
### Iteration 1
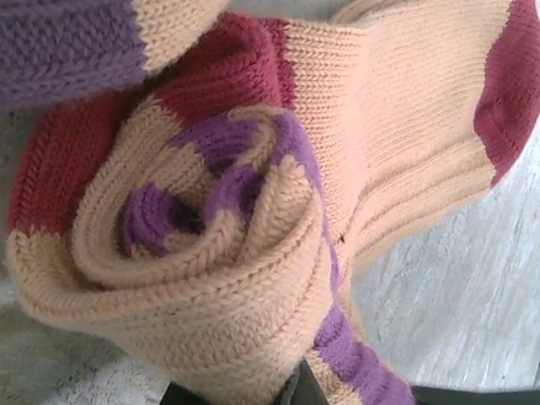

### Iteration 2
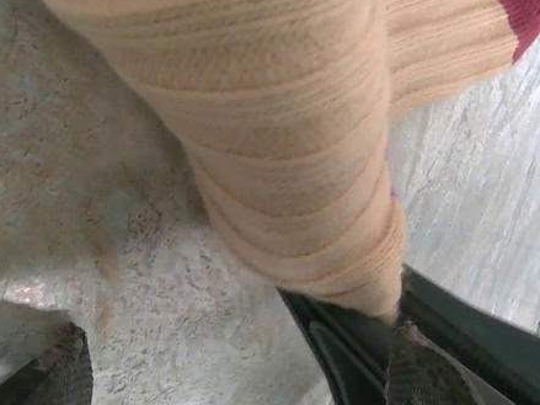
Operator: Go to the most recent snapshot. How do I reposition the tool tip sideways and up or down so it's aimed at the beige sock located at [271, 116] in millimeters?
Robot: right: 4; up: 52
